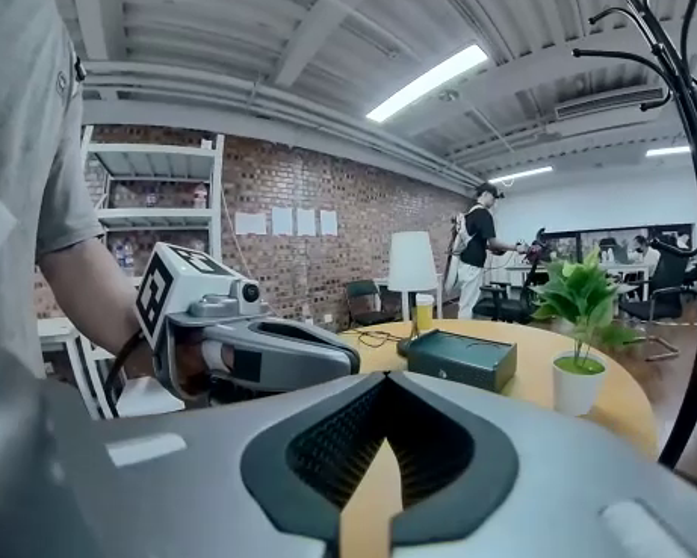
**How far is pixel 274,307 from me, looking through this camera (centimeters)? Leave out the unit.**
243.2

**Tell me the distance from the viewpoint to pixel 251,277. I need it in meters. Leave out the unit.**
2.285

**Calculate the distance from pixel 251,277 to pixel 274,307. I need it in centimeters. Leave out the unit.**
39.5

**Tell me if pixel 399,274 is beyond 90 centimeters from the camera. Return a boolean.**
False

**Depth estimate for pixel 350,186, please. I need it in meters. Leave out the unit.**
2.888

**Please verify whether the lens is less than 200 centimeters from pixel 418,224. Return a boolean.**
False

